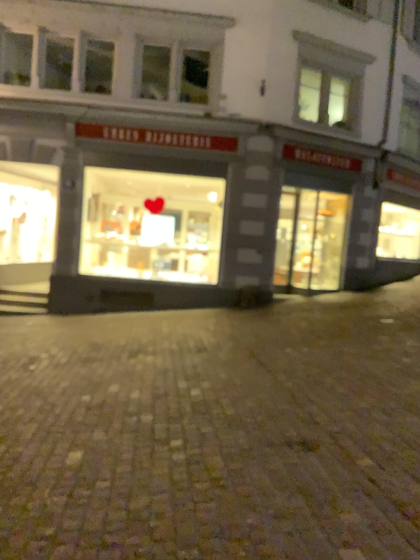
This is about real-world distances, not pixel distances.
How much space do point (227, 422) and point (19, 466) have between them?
4.53ft

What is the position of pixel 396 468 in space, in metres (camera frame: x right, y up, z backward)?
(1.04, -1.08, -2.61)

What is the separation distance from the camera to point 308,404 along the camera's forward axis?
144 inches

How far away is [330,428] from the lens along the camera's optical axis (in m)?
3.19

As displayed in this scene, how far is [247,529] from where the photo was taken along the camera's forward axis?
2084 mm

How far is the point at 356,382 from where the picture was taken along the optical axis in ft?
13.7

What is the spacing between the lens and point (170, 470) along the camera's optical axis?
2.67 meters

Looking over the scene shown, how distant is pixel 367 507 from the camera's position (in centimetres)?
222

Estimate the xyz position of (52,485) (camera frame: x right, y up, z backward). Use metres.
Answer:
(-0.85, -1.15, -2.54)

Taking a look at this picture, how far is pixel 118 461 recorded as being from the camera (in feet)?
9.22

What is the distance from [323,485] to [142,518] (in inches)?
37.0

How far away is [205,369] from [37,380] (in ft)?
5.50

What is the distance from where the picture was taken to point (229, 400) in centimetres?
383

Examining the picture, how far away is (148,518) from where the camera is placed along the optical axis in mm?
2199

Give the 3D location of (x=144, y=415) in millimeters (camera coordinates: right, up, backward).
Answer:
(-492, -1077, -3572)
